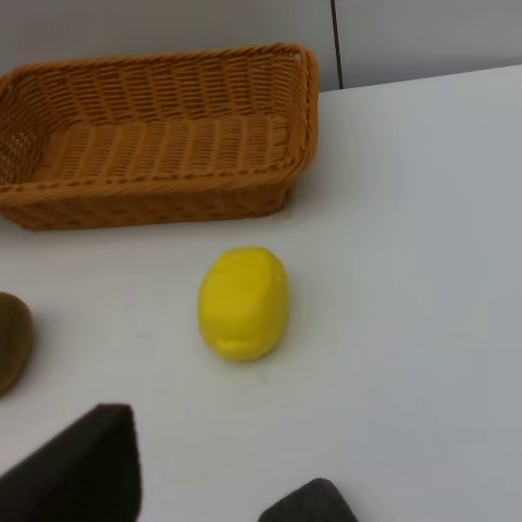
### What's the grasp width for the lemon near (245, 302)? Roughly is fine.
About 6 cm, judging by the image.

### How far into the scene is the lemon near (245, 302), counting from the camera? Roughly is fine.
42 cm.

